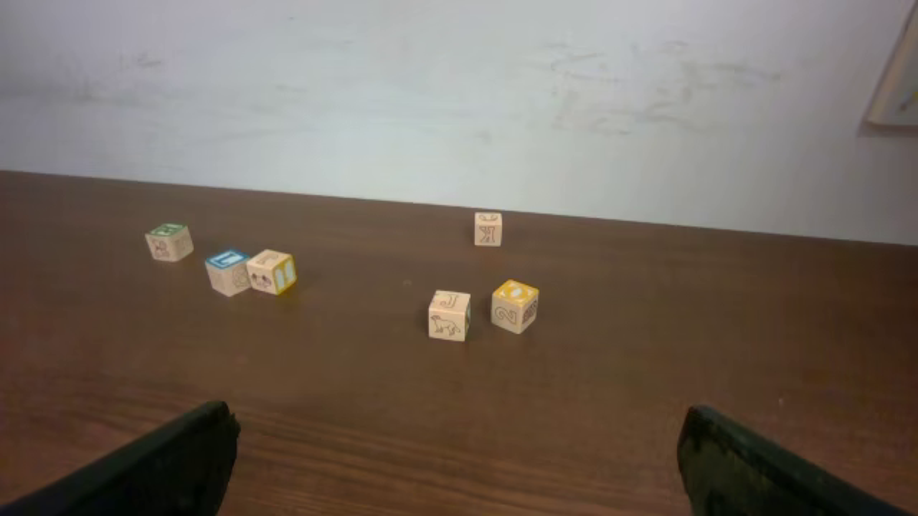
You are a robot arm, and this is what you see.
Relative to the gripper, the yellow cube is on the right.
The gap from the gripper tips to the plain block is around 28.4 cm.
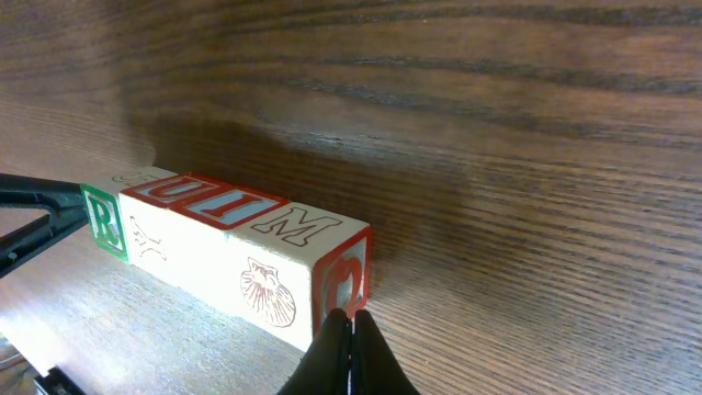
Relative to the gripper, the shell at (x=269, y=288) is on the left.
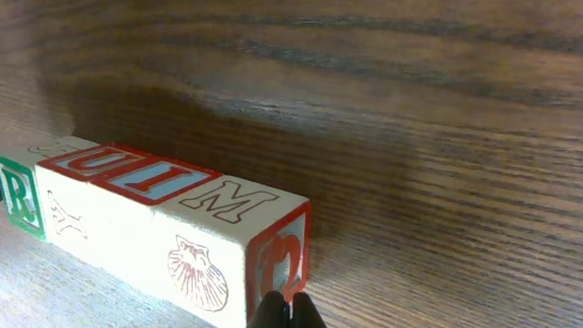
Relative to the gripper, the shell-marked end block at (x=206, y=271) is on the left.
